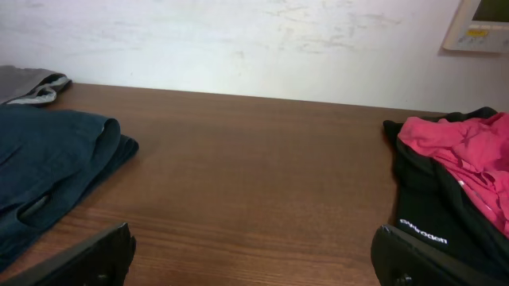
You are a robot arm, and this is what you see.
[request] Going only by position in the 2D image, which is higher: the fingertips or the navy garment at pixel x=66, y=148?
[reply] In the 2D image, the navy garment at pixel x=66, y=148 appears higher than the fingertips.
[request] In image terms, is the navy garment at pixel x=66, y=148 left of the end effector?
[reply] yes
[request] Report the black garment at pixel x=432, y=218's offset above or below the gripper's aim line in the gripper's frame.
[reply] It's 15 centimeters down.
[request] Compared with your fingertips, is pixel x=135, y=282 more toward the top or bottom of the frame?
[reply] Pixel x=135, y=282 is nearer the bottom of the frame than the fingertips.
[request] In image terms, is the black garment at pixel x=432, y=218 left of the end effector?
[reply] no
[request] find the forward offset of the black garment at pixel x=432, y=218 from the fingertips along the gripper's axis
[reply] 18 centimeters ahead.
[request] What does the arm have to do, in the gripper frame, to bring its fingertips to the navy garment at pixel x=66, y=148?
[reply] Shift 26 centimeters left, 9 centimeters down and 25 centimeters forward.
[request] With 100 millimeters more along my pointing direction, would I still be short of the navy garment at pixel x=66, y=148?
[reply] yes
